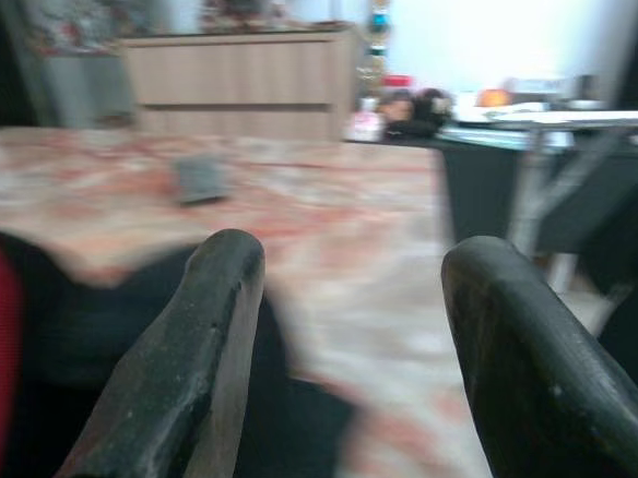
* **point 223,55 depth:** 1065 mm
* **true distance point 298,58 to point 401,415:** 962 mm
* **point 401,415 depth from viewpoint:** 245 mm
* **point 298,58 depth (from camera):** 1044 mm
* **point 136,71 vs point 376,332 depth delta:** 808 mm
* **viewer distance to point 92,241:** 431 mm
